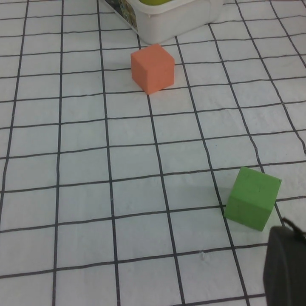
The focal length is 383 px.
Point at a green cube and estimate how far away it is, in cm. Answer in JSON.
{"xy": [252, 204], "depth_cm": 30.5}
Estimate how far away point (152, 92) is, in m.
0.432
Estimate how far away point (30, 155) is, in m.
0.375
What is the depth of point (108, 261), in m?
0.307
